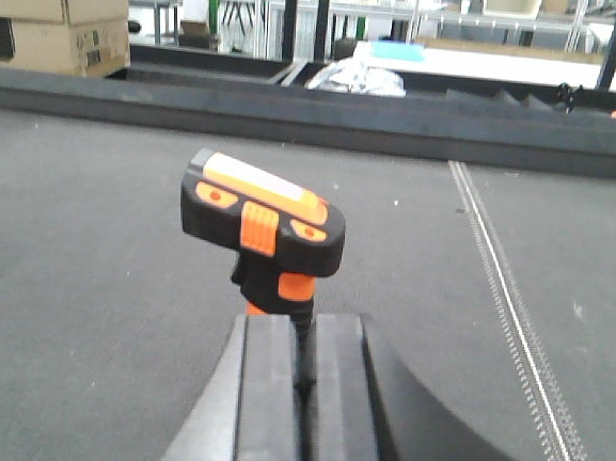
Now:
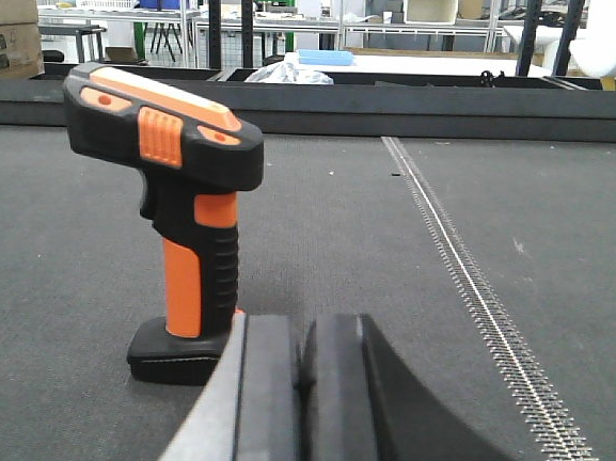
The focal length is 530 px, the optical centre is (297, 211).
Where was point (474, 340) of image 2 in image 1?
[522, 414]
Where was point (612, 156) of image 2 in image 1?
out of view
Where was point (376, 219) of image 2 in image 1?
[437, 262]
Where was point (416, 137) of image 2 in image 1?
[485, 164]
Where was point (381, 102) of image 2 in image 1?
[452, 128]
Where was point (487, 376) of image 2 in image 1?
[531, 454]
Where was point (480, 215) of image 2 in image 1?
[542, 267]
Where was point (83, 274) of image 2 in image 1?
[166, 298]
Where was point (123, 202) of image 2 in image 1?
hidden
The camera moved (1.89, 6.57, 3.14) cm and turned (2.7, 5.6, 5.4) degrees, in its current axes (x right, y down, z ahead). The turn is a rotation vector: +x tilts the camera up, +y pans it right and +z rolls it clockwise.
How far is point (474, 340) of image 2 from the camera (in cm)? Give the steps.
In image 1: (522, 414)
Lens distortion: small
Without the rotation = (522, 414) rotated by (-2.7, -5.6, -5.4) degrees = (485, 415)
Parallax in y = 415 - 340 = 75 px
Pixels from centre = 415 - 211 = 204 px
Depth = (focal length · move down - pixels from centre · move ahead) / parallax = (530 · 6.57 - 204 · 3.14) / 75 = (3482.1 - 640.56) / 75 = 2841.54 / 75 = 37.9 cm
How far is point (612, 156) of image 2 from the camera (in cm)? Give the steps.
In image 1: out of view, so can't triangulate
Depth ≈ 83.0 cm
